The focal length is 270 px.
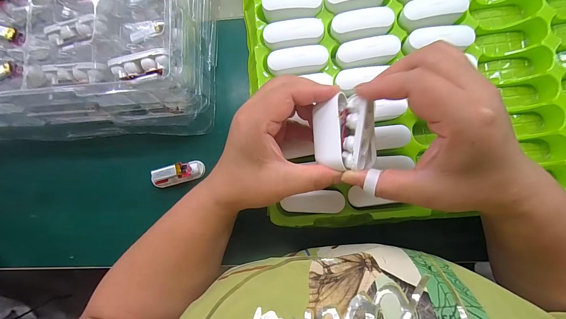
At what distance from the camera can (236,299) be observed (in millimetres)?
196

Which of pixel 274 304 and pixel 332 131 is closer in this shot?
pixel 274 304

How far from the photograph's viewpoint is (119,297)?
24.9 cm

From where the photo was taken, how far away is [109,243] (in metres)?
0.337

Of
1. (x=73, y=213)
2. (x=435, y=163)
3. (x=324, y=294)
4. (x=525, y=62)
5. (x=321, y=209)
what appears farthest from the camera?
(x=73, y=213)

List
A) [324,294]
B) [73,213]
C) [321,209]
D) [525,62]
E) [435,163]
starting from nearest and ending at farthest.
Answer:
[435,163] < [324,294] < [321,209] < [525,62] < [73,213]

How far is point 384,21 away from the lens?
0.283 m

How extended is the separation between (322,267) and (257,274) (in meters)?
0.052

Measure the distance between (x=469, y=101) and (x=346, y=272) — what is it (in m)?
0.142

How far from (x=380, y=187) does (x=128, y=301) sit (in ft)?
0.810

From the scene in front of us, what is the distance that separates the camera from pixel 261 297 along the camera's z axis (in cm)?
19.7

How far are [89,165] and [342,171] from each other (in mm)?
316

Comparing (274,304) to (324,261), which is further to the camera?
(324,261)

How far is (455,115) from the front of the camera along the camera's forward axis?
162 mm

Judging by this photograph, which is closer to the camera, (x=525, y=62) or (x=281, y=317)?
(x=281, y=317)

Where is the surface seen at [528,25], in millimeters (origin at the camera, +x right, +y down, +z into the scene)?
(269, -147, 295)

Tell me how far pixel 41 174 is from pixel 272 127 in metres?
0.338

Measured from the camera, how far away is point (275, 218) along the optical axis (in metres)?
0.287

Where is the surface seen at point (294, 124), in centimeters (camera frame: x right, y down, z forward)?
(1.1, -3.4, 26.4)

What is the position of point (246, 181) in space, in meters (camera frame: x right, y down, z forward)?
(-0.030, 0.018, 0.222)

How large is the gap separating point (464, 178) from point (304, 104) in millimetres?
124

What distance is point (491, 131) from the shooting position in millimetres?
160

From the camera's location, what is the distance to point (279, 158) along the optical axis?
22.2 cm
